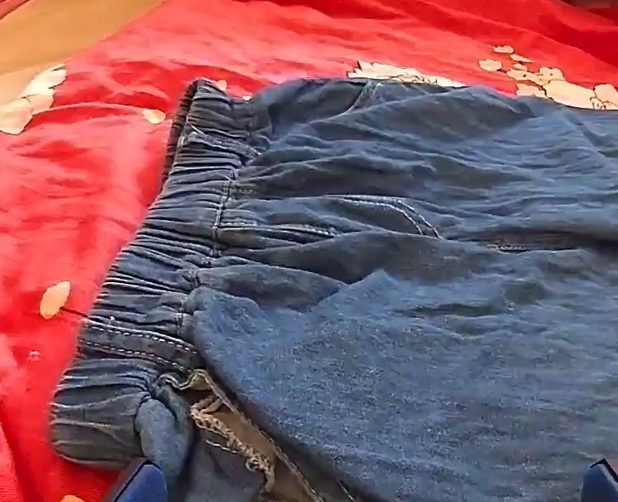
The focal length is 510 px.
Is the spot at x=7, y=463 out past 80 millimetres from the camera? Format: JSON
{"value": true}
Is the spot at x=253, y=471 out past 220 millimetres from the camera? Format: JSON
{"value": false}
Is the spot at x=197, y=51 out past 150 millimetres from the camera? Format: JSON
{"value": true}
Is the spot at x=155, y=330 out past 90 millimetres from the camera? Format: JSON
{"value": true}
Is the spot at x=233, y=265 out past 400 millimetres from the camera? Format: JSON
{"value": false}
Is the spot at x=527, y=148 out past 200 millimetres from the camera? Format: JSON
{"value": true}
